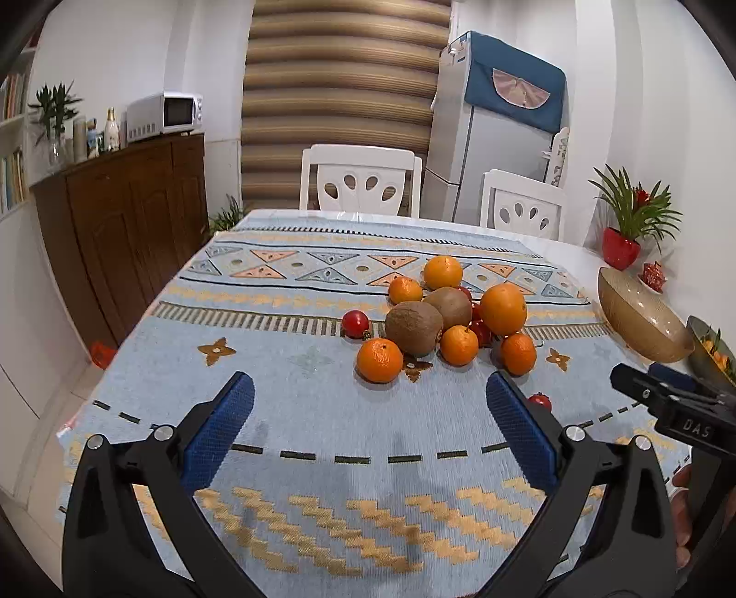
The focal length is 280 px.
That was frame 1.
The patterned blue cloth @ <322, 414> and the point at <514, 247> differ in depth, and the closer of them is the patterned blue cloth @ <322, 414>.
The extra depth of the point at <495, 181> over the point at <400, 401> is 54 centimetres.
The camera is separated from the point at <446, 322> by 30 centimetres.
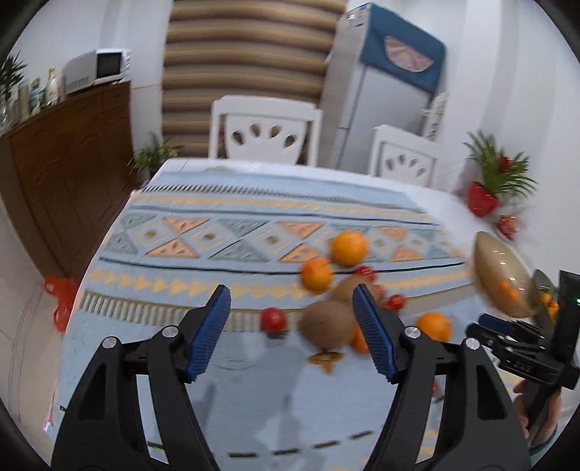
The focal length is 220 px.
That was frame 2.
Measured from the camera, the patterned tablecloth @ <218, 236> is 34 centimetres away.
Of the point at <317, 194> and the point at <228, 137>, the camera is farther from the point at <228, 137>.
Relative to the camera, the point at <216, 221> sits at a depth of 36 centimetres.
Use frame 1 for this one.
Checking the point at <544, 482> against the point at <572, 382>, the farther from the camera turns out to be the point at <572, 382>.
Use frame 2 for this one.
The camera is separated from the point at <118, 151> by 119 centimetres.
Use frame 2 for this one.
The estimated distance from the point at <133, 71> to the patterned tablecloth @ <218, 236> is 185 centimetres.
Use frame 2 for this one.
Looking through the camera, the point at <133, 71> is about 109 centimetres away.
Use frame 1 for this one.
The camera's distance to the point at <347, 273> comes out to 42 centimetres.
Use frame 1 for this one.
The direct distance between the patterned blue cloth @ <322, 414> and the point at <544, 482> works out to 19 centimetres.
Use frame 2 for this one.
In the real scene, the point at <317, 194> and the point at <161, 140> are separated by 174 centimetres, point to point.
